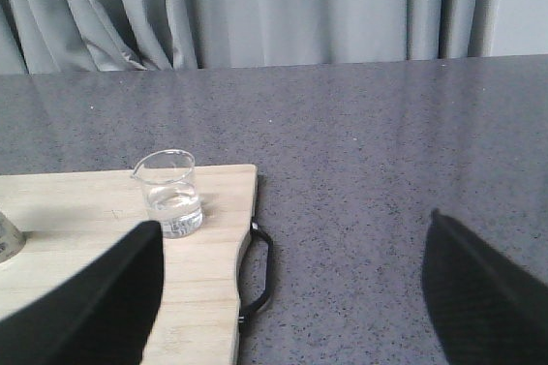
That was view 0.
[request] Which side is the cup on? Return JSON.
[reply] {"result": "left"}
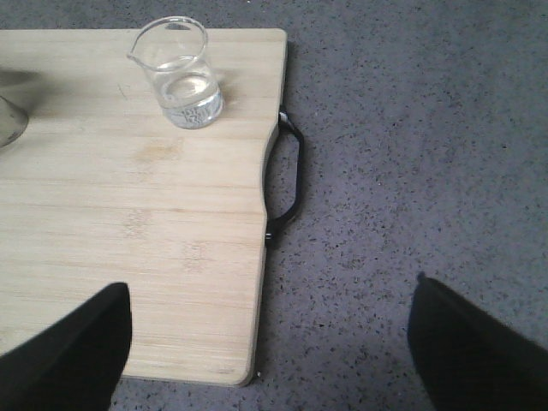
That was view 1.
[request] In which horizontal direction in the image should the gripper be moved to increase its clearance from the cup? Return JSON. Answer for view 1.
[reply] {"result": "right"}
